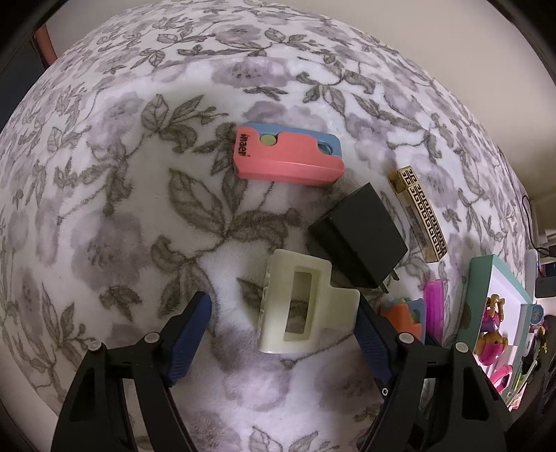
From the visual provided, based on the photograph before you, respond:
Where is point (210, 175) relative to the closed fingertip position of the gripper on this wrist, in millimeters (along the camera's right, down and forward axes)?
(-44, -78, 3)

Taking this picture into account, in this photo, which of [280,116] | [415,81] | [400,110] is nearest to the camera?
[280,116]

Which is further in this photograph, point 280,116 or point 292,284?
point 280,116

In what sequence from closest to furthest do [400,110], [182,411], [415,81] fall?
[182,411] < [400,110] < [415,81]

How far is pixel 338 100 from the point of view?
0.540ft

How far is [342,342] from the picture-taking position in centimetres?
12.8

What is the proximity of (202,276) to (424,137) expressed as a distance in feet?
0.831

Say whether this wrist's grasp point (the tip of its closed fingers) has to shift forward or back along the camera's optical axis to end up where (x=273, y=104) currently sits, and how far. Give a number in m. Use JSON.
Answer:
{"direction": "forward", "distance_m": 0.022}

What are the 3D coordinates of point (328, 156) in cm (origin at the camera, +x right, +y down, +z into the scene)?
(3.3, -5.3, 12.7)

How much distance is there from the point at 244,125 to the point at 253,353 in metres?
0.144

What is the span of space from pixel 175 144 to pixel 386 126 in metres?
0.189

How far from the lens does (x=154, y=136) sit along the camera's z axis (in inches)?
5.20

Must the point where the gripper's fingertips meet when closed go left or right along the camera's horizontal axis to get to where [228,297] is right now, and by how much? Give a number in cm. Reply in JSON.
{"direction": "left", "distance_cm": 2.9}

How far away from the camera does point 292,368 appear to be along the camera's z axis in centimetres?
12.0

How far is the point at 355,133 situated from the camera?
16.0 cm

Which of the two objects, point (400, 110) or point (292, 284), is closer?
point (292, 284)

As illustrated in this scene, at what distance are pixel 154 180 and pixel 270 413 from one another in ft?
0.592

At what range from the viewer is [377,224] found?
11.5 centimetres

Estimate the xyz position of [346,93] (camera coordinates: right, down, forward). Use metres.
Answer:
(0.069, -0.145, 0.168)

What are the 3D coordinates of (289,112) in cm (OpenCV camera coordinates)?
(1.0, -10.4, 15.3)

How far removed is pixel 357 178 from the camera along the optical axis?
151 mm

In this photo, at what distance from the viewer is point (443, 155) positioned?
0.178 meters

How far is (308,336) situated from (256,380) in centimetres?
5.0

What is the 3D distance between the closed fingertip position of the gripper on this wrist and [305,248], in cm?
3.4

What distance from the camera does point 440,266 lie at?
152 millimetres

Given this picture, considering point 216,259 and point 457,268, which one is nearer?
point 216,259

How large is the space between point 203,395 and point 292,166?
6.22 inches
